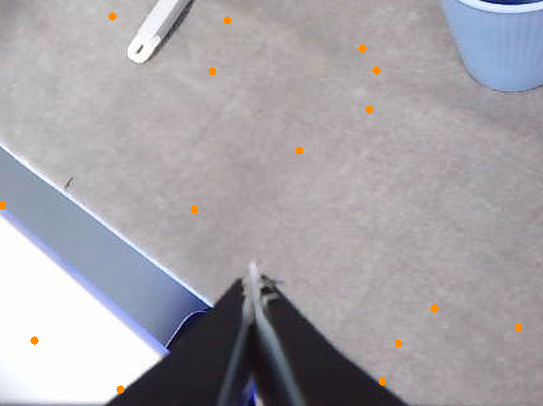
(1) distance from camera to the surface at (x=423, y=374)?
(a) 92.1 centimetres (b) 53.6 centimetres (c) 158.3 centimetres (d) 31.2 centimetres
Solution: (d) 31.2 centimetres
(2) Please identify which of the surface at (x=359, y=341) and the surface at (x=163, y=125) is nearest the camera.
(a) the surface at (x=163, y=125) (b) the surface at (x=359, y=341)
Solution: (b) the surface at (x=359, y=341)
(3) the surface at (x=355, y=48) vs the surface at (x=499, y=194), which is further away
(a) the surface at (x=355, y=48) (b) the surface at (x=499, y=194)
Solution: (a) the surface at (x=355, y=48)
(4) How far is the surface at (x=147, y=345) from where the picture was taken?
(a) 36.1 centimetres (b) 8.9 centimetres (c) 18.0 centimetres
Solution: (a) 36.1 centimetres
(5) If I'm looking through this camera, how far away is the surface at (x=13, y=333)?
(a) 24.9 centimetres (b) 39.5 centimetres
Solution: (b) 39.5 centimetres
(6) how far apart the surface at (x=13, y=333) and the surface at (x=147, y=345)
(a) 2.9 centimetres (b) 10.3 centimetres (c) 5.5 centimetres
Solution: (b) 10.3 centimetres
